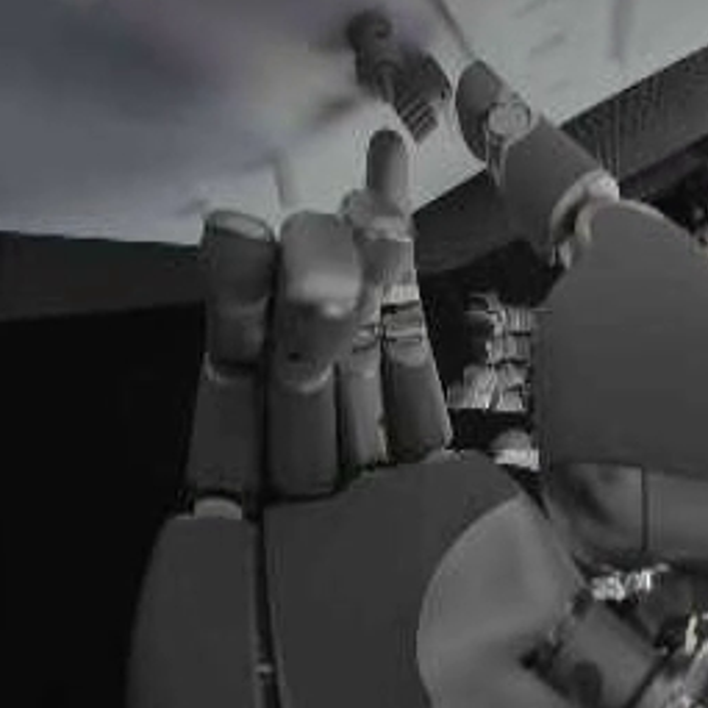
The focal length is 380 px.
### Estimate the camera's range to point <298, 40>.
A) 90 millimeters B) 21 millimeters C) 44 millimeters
A

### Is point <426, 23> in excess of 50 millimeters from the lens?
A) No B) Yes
B

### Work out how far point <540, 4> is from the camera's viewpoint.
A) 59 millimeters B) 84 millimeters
B

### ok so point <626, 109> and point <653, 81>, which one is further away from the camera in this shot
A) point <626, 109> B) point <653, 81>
A

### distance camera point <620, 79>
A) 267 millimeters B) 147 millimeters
B

